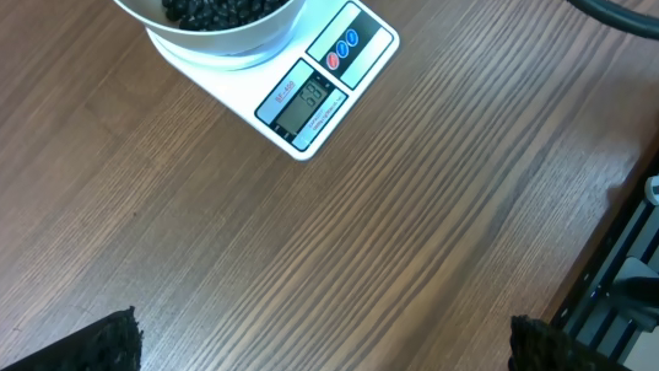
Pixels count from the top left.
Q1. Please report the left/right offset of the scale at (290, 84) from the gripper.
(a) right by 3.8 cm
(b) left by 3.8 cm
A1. b

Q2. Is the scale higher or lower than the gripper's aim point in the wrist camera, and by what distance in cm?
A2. up by 0.6 cm

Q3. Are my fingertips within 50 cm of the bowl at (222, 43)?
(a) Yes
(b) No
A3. a

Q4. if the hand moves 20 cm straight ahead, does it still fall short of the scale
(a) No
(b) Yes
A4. b

